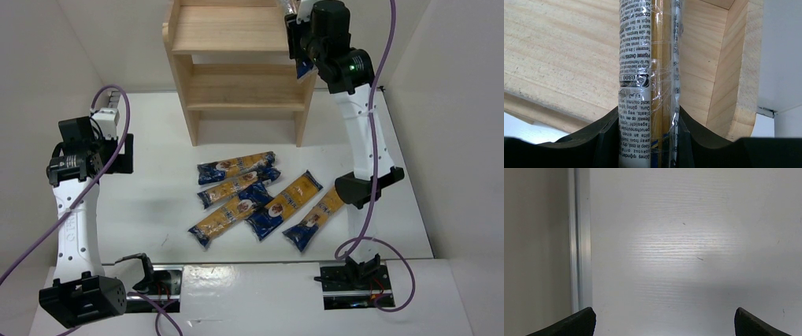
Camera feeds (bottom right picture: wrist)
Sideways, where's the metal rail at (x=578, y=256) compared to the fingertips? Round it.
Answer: 15 cm left
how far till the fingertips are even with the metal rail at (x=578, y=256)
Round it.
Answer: Approximately 20 cm
